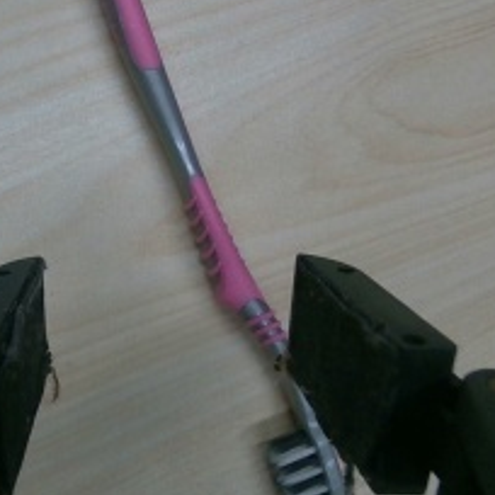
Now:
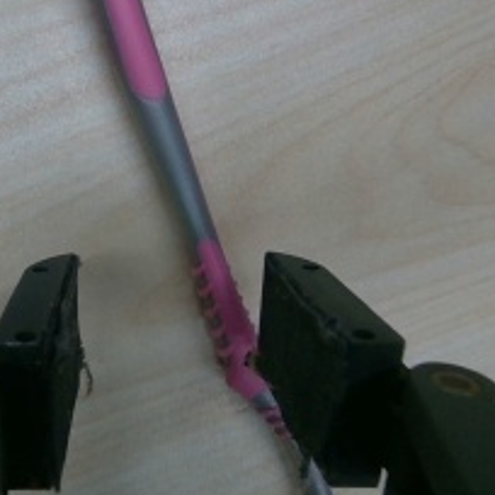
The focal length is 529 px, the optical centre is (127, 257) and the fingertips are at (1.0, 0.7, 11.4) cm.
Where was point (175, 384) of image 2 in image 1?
[174, 307]
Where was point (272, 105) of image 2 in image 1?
[241, 83]
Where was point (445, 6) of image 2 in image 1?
[366, 13]
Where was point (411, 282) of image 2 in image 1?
[360, 224]
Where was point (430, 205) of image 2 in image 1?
[370, 162]
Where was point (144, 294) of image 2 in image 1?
[147, 229]
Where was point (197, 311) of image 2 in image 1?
[192, 245]
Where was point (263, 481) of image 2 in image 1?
[253, 394]
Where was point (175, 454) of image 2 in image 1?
[170, 372]
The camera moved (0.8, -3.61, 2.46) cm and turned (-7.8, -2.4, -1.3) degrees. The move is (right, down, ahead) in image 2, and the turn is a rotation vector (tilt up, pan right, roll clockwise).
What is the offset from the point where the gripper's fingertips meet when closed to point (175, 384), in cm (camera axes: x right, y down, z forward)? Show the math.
Match in image 1: (174, 307)
Lens distortion: small
Corrected for the turn = (174, 307) rotated by (7.8, 2.4, 1.3) degrees = (196, 236)
Disparity in y = 236 - 384 = -148 px
Pixels from centre = 236 - 257 = -21 px
Depth = (focal length * move down - pixels from centre * move ahead) / disparity = (529 * (-3.61) - (-21) * 2.46) / (-148) = (-1909.69 - (-51.66)) / (-148) = -1858.03 / (-148) = 12.6 cm
Right of the camera = (x - centre x) * depth / focal length = (175 - 127) * 12.6 / 529 = 1.1 cm
Down from the camera = (y - centre y) * depth / focal length = (384 - 257) * 12.6 / 529 = 3.0 cm
From the fingertips = (right, down, depth) - fingertips = (1.1, 3.0, 12.6) - (1.0, 0.7, 11.4) = (0.1, 2.3, 1.2) cm
Between the fingers? no
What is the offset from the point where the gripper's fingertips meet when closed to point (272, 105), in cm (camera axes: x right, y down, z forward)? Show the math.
Match in image 1: (241, 83)
Lens distortion: small
Corrected for the turn = (241, 83) rotated by (7.8, 2.4, 1.3) degrees = (277, 0)
Disparity in y = 0 - 105 = -105 px
Pixels from centre = 0 - 257 = -257 px
Depth = (focal length * move down - pixels from centre * move ahead) / disparity = (529 * (-3.61) - (-257) * 2.46) / (-105) = (-1909.69 - (-632.22)) / (-105) = -1277.47 / (-105) = 12.2 cm
Right of the camera = (x - centre x) * depth / focal length = (272 - 127) * 12.2 / 529 = 3.3 cm
Down from the camera = (y - centre y) * depth / focal length = (105 - 257) * 12.2 / 529 = -3.5 cm
From the fingertips = (right, down, depth) - fingertips = (3.3, -3.5, 12.2) - (1.0, 0.7, 11.4) = (2.3, -4.2, 0.8) cm
Between the fingers? no
